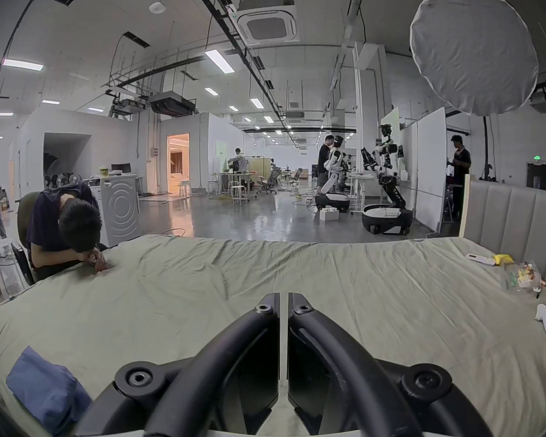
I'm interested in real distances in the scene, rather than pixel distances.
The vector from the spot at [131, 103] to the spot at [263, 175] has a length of 5.50m.
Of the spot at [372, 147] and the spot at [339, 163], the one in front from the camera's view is the spot at [339, 163].
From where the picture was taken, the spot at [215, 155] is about 7.00m away.
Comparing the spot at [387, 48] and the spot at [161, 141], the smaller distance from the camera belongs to the spot at [387, 48].
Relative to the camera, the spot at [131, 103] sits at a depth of 5.24m.
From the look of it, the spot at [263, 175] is 6.87m from the camera.
